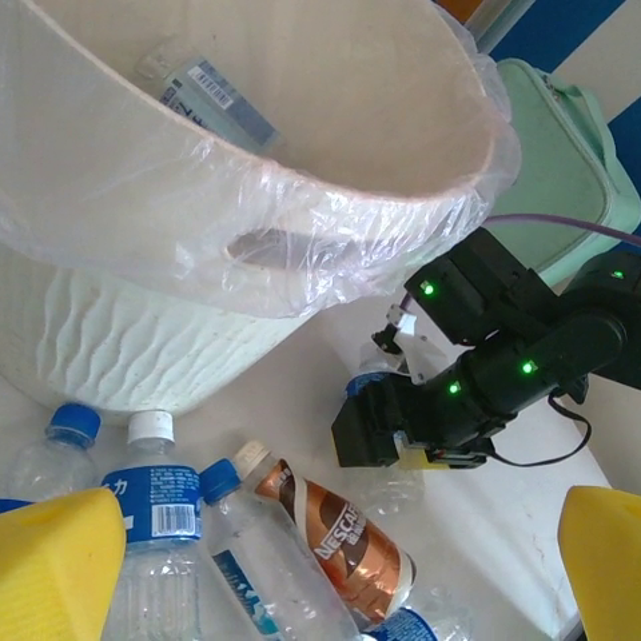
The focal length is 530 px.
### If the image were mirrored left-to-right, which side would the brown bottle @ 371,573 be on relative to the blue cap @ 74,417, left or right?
Left.

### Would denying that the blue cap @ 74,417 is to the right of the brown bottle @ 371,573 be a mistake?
No.

